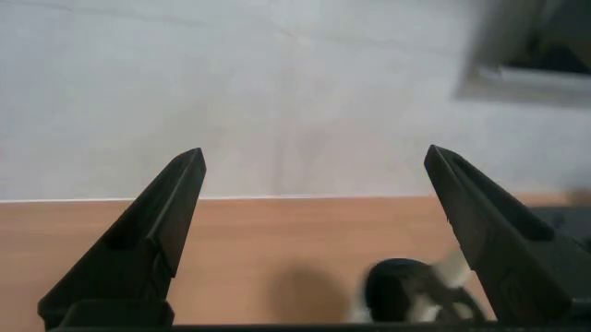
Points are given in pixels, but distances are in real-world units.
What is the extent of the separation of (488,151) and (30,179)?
1.180 meters

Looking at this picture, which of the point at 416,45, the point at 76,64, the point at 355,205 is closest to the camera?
the point at 76,64

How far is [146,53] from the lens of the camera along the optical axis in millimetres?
565

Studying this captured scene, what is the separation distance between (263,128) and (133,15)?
1.069 ft

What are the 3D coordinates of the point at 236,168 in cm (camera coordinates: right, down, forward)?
(-13.9, -0.6, 73.7)

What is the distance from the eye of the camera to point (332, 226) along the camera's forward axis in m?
0.742

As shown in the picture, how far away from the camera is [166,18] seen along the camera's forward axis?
1.787 feet

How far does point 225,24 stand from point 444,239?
28.43 inches

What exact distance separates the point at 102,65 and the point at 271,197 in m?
0.471

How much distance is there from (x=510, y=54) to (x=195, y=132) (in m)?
0.790

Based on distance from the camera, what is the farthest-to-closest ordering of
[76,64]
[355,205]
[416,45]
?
[355,205] → [416,45] → [76,64]

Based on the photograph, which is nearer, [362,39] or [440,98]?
[362,39]

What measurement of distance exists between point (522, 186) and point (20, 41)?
4.566 ft

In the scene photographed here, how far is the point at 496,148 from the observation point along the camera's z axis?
90.8cm

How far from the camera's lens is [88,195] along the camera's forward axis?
687mm

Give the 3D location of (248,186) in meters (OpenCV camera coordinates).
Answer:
(-0.116, 0.040, 0.773)

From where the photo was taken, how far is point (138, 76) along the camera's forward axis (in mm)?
581

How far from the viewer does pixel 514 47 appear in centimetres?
73.7

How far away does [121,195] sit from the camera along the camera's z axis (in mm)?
705

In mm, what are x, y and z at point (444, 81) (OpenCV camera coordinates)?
(372, -221, 740)

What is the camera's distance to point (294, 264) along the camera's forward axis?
612 mm

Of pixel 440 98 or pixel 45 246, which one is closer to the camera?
pixel 45 246

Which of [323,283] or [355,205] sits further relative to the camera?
[355,205]
